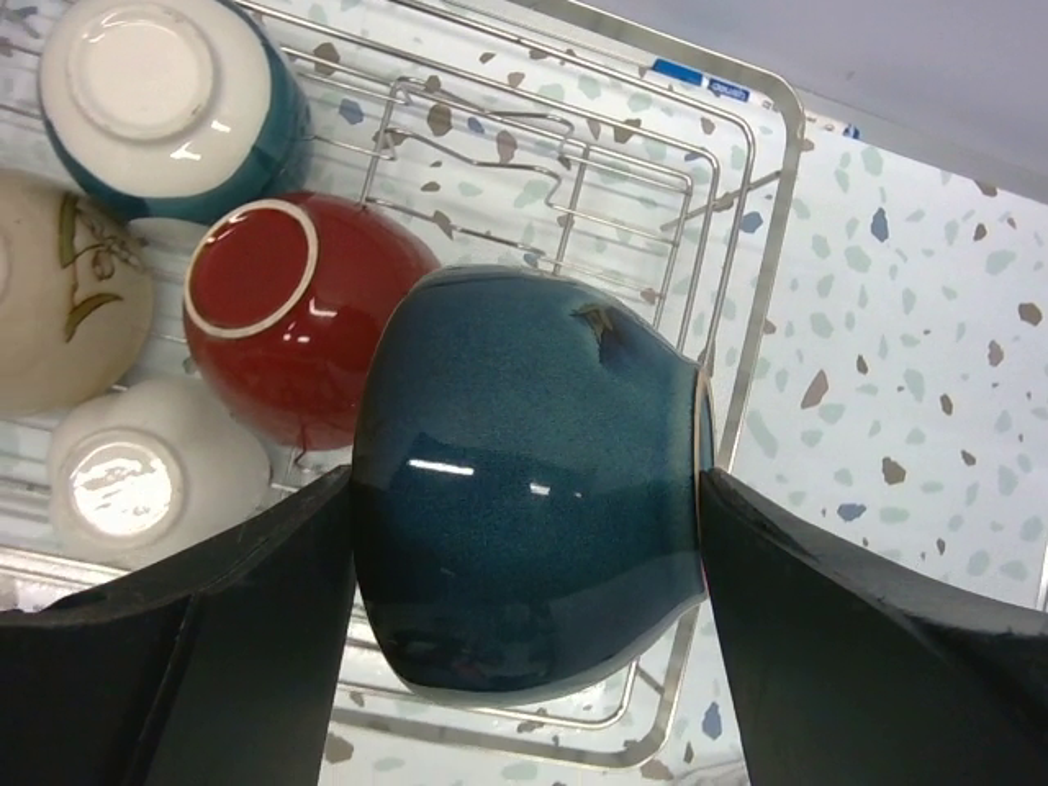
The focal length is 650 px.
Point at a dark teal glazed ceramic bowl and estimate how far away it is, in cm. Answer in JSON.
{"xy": [536, 438], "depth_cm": 12.4}
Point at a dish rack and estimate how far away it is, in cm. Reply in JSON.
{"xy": [533, 146], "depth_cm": 37.8}
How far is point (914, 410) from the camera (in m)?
0.412
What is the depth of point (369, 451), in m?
0.131
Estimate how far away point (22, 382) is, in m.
0.275
